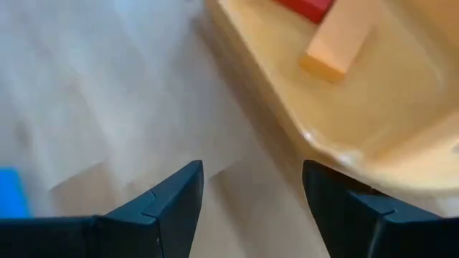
Q1. Of the gripper's left or right sides in the wrist camera view, which one has the orange block seen at column 351, row 18?
a) left b) right
A1. b

Q2. If the image were mirrored left to right before planning, on which side, left or right, would the orange block seen at column 351, row 18 appear?
a) right b) left
A2. b

